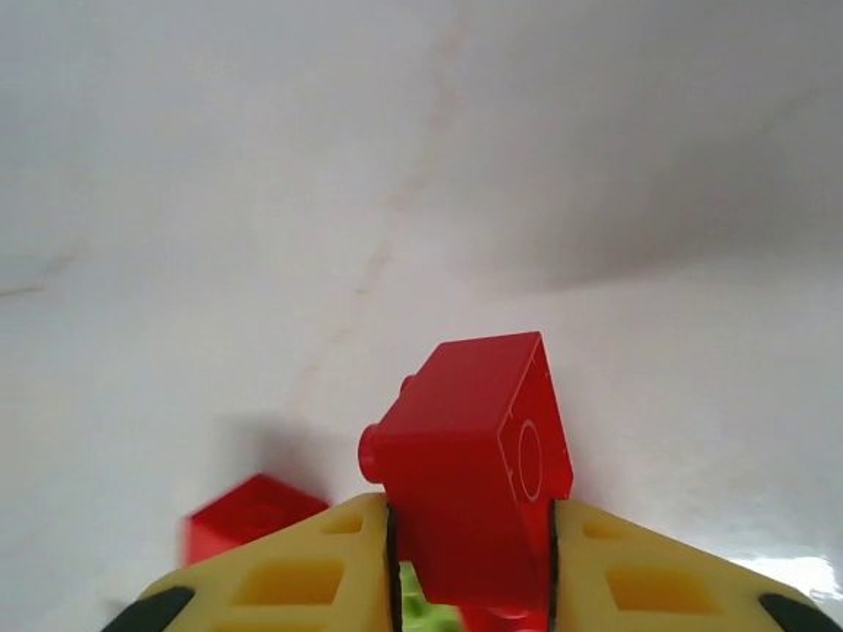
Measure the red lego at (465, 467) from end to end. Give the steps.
Actual size ≈ 4.3 cm
Edge pixels: (439, 347), (497, 609)
Size in the image = sqrt((497 - 439)^2 + (609 - 347)^2) = 268 px
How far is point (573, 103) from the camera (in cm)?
13.4
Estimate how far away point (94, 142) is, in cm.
19.3
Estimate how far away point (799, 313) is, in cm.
12.6
